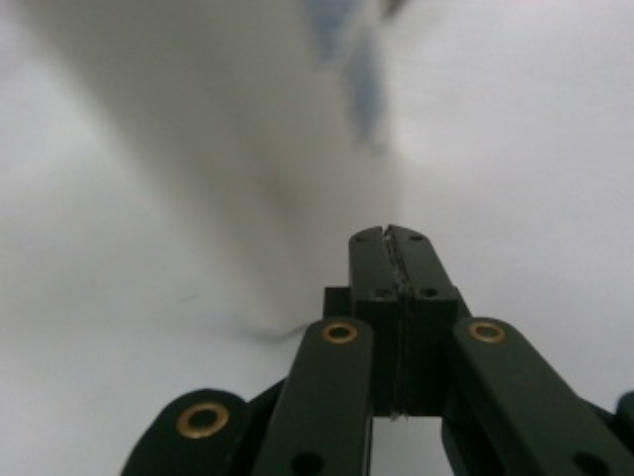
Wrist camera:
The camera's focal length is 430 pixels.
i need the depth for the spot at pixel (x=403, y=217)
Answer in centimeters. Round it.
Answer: roughly 17 cm
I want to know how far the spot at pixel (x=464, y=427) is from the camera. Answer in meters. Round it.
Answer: roughly 0.07 m
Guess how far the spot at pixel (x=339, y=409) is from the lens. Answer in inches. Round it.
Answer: roughly 2 in
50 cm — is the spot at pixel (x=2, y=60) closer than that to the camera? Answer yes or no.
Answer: yes
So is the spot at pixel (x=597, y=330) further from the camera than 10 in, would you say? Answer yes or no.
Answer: no
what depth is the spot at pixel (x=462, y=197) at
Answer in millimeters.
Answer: roughly 166 mm
